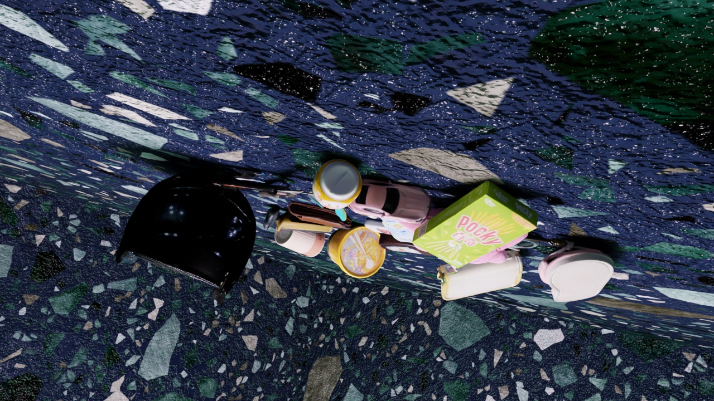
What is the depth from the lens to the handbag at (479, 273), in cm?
101.1
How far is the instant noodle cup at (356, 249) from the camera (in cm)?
120.9
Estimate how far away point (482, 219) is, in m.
0.672
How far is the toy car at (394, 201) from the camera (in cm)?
73.6
